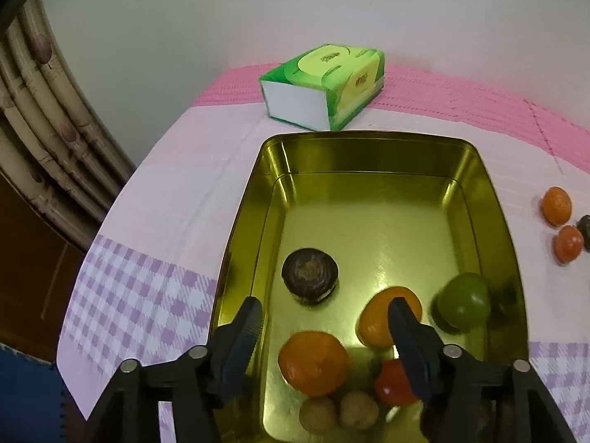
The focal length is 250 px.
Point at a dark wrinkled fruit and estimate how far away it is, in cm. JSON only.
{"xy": [309, 273], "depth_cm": 16.0}
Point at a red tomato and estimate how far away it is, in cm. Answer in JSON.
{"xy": [392, 385], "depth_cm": 12.0}
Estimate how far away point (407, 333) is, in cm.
8.7
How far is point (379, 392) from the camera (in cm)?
12.4
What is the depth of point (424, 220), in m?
0.20
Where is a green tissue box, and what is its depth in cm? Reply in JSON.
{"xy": [321, 88], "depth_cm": 21.4}
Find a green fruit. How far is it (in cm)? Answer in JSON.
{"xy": [462, 302], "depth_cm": 13.4}
